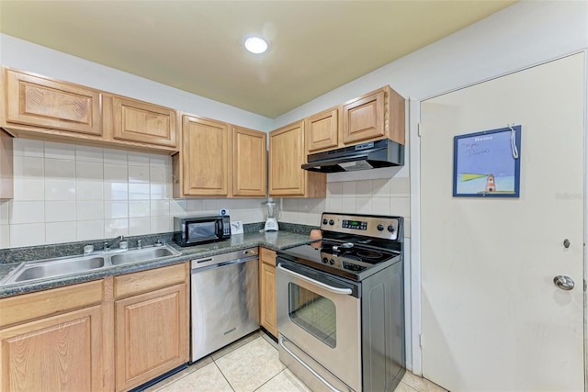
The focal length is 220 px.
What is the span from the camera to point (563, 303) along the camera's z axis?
3.73 ft

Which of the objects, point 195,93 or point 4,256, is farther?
point 195,93

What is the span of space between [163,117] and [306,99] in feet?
4.85

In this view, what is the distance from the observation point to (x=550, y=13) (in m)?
1.17

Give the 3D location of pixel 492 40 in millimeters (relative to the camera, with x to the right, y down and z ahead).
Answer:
(1235, -964, 1347)

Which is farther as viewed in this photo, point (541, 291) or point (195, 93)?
point (195, 93)

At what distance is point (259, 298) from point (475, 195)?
198 cm

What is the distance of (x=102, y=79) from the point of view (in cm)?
183

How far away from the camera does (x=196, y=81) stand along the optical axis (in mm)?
2090

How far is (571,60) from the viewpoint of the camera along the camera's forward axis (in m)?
1.12

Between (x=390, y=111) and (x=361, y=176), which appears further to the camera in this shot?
(x=361, y=176)

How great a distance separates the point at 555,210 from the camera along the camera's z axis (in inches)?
45.3

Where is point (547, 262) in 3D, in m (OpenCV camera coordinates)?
(1.38, 0.36, 1.18)

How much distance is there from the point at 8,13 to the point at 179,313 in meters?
2.23

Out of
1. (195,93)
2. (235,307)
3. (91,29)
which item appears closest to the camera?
(91,29)

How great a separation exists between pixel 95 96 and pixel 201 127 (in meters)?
0.77

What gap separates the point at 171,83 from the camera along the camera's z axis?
2125 mm

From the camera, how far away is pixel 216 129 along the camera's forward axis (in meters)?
2.21

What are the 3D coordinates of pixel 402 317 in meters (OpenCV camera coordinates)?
(0.85, 0.95, 1.69)

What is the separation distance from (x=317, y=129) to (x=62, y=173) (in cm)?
210

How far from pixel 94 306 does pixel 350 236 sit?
1.94 meters

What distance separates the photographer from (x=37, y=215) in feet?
5.25

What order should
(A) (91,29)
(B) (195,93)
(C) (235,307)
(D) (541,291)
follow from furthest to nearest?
(B) (195,93), (C) (235,307), (A) (91,29), (D) (541,291)
